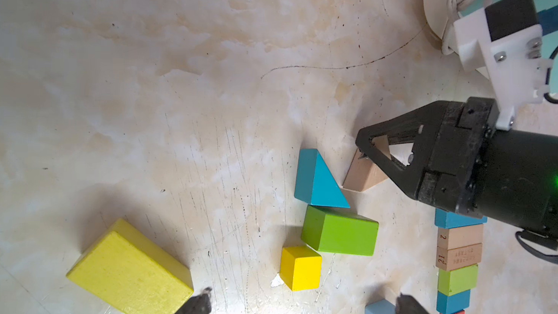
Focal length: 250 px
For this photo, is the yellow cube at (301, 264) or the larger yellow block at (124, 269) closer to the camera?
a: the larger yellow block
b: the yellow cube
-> a
